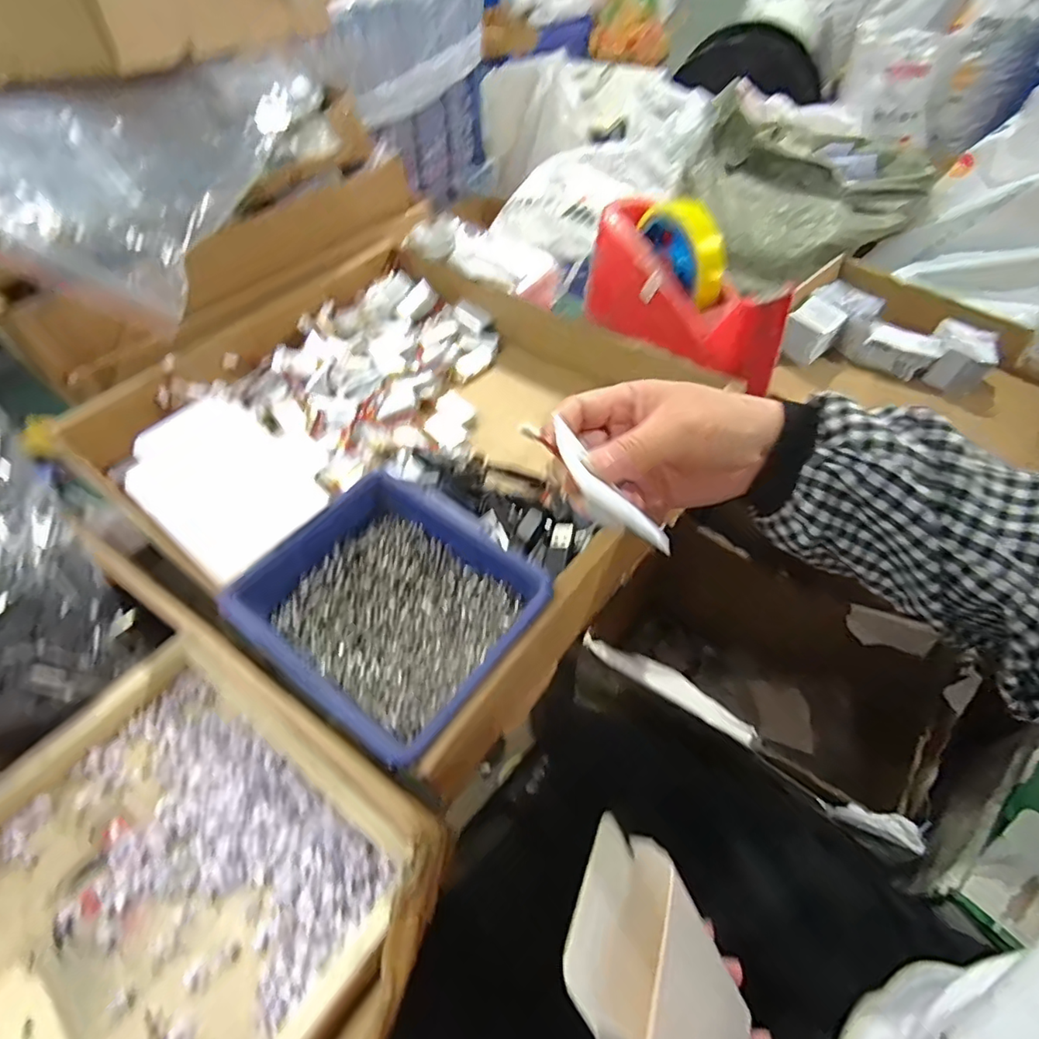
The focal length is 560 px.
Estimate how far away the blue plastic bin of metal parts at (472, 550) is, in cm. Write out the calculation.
Edge pixels: (280, 543), (469, 700)
True span: about 13.8 cm
Span in the image = sqrt((469 - 280)^2 + (700 - 543)^2) = 246 px
Depth = focal length * true span / span in the image = 560 * 13.8 / 246 = 31.4 cm
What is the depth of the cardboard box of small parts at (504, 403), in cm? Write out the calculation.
Edge pixels: (61, 414), (489, 754)
True span: about 40.8 cm
Span in the image = sqrt((489 - 61)^2 + (754 - 414)^2) = 547 px
Depth = focal length * true span / span in the image = 560 * 40.8 / 547 = 41.8 cm
